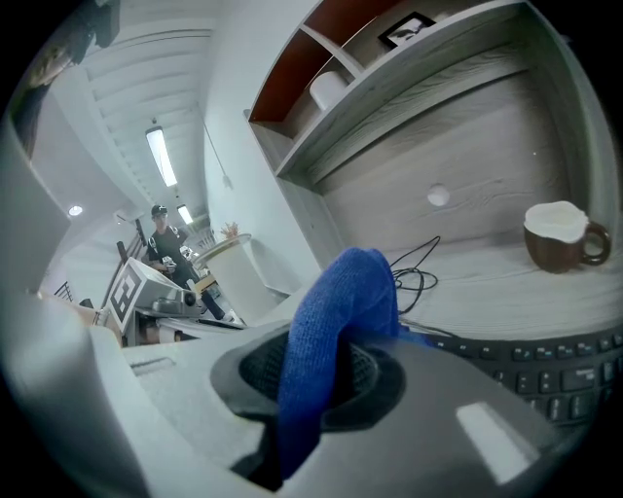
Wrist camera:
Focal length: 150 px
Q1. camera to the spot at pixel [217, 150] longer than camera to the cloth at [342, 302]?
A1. Yes.

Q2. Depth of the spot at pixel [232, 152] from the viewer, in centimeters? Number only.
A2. 90.2

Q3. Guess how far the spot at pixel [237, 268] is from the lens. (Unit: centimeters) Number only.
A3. 98.5

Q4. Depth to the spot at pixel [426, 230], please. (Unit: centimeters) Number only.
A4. 29.6

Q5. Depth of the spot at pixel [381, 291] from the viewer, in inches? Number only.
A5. 3.9

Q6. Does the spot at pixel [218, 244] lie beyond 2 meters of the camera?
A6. No.

